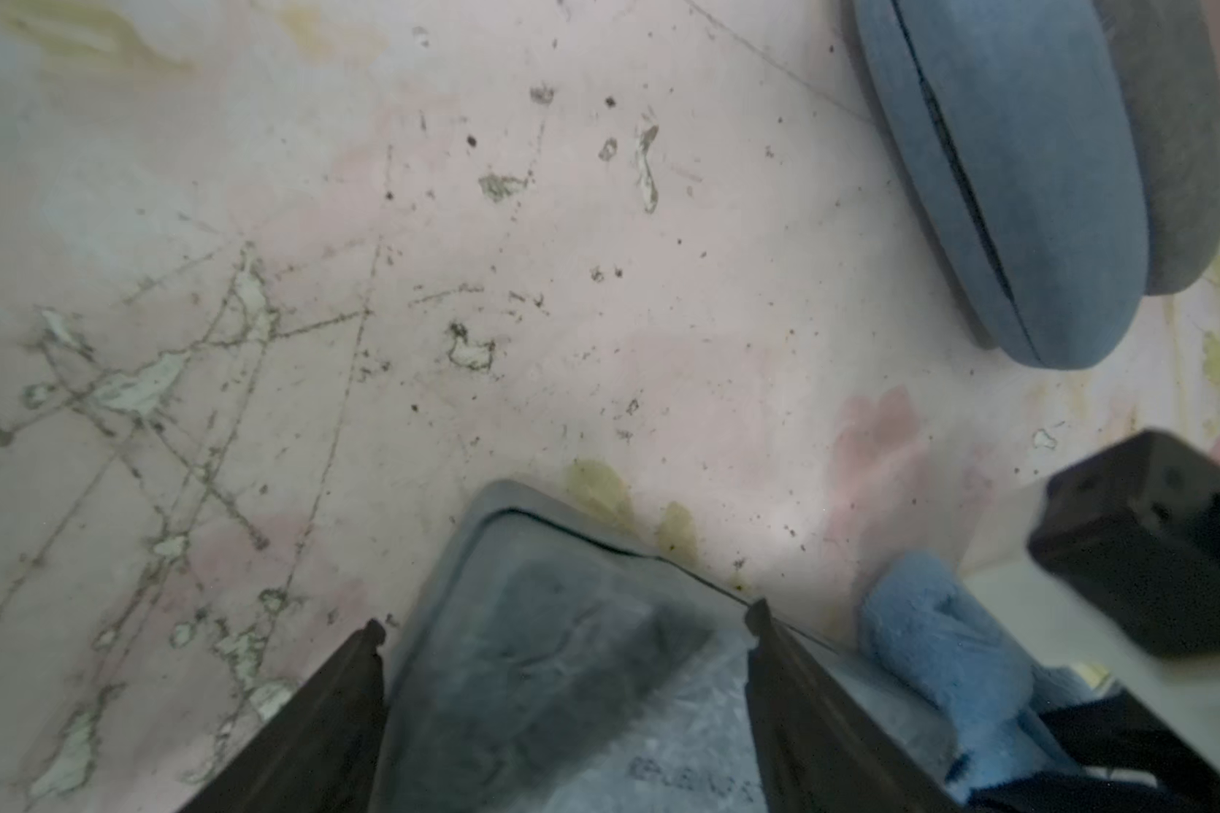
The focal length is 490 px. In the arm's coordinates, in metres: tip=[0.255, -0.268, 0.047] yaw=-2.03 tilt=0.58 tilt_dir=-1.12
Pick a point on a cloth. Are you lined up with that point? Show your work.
Cloth: pixel (930, 634)
Where the gripper would land: (520, 585)
Offset right in the image ≈ 0.128 m
Offset up in the image ≈ -0.026 m
Image right, in the arm's axes = (cos(yaw), sin(yaw)) = (cos(-2.03), sin(-2.03)) = (-0.443, -0.896)
Image up, in the arm's axes = (-sin(yaw), cos(yaw)) = (0.896, -0.443)
Move = offset right × image right + offset up × image up = 0.128 × (-0.443, -0.896) + (-0.026) × (0.896, -0.443) = (-0.080, -0.103) m
Target = tip + move = (0.255, -0.268) + (-0.080, -0.103) = (0.175, -0.371) m
Distance to move = √((-0.080)² + (-0.103)²) = 0.130 m
Lined up (within 0.02 m)? 0.130 ≥ 0.02, so no
